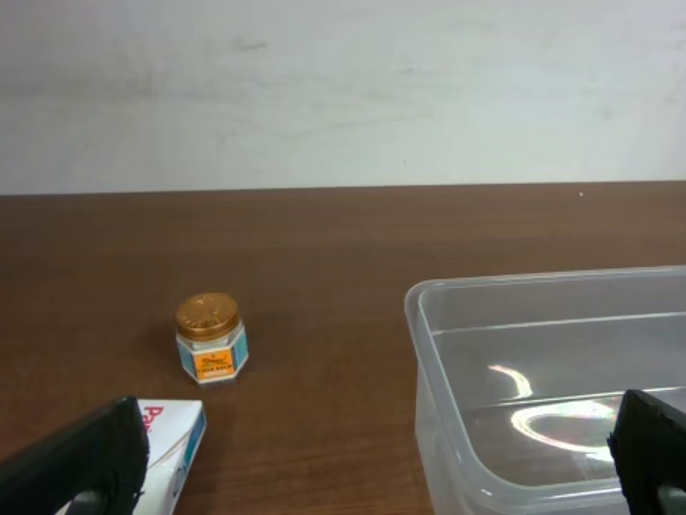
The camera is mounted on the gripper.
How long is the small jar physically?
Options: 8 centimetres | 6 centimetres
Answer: 6 centimetres
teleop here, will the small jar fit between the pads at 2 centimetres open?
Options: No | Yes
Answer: No
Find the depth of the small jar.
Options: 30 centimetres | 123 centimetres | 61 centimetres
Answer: 30 centimetres
